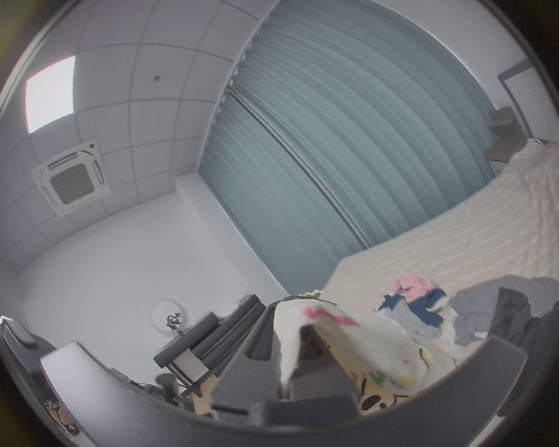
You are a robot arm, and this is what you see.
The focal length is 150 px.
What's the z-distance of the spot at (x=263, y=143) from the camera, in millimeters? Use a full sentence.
In camera coordinates, the spot at (x=263, y=143) has a depth of 1572 millimeters.
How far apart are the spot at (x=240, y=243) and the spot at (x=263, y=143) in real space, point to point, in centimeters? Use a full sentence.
The vector from the spot at (x=240, y=243) to the spot at (x=263, y=143) has a length of 156.6 centimeters.
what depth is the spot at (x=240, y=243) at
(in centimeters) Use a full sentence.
From where the picture was taken, the spot at (x=240, y=243) is about 242.4 centimeters away.
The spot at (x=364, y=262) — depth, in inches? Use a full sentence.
The z-distance from the camera to the spot at (x=364, y=262) is 42.4 inches.
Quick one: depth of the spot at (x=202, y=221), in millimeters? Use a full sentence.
The camera is separated from the spot at (x=202, y=221) by 2249 millimeters.
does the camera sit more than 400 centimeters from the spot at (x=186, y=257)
No.
